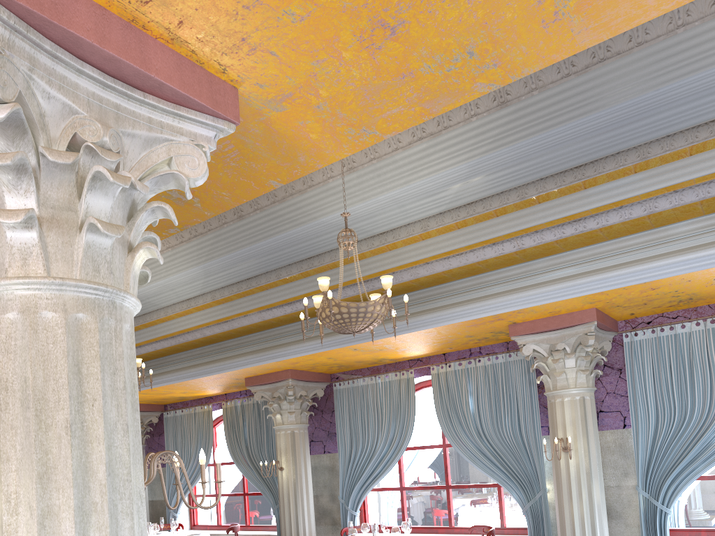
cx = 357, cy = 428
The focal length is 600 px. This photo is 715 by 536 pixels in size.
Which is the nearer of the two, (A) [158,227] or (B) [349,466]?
(A) [158,227]

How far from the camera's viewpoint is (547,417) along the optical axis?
8.27m

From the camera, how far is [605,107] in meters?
4.97

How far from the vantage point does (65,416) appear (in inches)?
79.8

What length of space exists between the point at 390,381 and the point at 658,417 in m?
3.93

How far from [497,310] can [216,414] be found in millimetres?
7522

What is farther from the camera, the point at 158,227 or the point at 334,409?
the point at 334,409

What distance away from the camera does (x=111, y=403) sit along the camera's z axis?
7.08 feet

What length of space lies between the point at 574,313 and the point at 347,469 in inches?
183

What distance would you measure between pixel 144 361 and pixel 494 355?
6375 millimetres

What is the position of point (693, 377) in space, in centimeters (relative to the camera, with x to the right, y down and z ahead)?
(400, -61, 712)

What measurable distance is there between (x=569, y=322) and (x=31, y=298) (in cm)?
622

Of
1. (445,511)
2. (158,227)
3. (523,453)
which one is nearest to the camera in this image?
(158,227)

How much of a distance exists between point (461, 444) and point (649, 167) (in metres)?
4.56

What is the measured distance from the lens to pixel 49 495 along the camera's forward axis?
6.56 feet

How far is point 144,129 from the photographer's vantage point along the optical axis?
2.23 meters

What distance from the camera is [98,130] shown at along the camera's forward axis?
2085mm

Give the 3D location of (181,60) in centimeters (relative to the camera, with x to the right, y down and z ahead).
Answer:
(-66, -137, 223)

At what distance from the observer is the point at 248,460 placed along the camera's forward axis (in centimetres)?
1150

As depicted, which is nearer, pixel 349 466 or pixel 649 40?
pixel 649 40

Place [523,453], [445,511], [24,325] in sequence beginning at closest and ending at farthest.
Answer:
[24,325]
[523,453]
[445,511]

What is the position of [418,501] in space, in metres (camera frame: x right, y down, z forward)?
(1.03, 1.23, 10.08)

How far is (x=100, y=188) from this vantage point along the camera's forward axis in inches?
82.5
